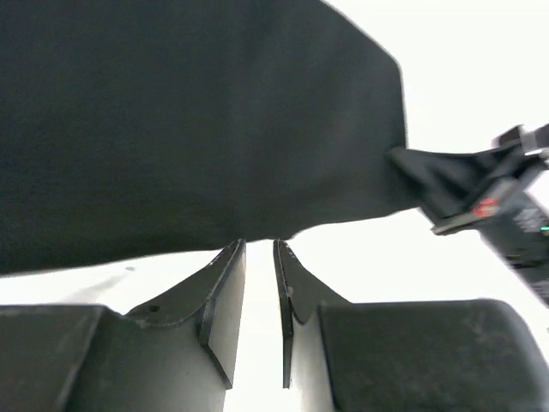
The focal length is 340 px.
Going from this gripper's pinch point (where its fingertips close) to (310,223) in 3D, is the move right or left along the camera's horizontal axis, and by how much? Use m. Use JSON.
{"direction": "right", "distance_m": 0.035}

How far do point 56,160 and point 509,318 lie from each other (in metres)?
0.150

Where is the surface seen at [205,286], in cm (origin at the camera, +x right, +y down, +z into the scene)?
(-1.7, 2.1, 9.1)

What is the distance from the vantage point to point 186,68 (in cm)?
16.7

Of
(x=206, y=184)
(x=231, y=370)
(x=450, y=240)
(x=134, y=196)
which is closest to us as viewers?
(x=231, y=370)

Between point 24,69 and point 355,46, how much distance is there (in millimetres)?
241

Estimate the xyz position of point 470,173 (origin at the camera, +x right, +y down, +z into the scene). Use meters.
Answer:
(0.185, -0.034, 0.304)

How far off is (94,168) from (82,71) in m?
0.040

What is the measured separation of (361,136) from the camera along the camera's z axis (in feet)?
0.925

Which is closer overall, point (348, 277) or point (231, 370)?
point (231, 370)

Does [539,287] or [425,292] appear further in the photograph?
[425,292]

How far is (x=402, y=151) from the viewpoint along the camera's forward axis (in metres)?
0.305

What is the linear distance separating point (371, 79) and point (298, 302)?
0.891 feet

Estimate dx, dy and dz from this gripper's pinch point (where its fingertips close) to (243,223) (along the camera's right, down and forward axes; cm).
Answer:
(-1.0, -0.9, 4.5)

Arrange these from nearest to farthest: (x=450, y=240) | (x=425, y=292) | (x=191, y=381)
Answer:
(x=191, y=381)
(x=425, y=292)
(x=450, y=240)

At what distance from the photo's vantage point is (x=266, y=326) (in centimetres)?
20.9

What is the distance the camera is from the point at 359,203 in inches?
11.14

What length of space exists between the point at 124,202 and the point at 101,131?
3.2cm

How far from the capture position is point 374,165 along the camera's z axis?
0.295 metres

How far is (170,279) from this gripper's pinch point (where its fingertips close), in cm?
4.8

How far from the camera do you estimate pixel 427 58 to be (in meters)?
0.405

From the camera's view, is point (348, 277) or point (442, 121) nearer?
point (348, 277)

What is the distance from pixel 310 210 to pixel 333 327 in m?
0.202

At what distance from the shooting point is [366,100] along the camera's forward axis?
28.9 centimetres

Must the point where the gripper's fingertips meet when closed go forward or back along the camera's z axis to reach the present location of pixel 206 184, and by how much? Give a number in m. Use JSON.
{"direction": "forward", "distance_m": 0.027}

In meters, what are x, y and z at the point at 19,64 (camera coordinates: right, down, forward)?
(-0.091, -0.053, 0.121)

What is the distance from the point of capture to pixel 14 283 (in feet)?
0.387
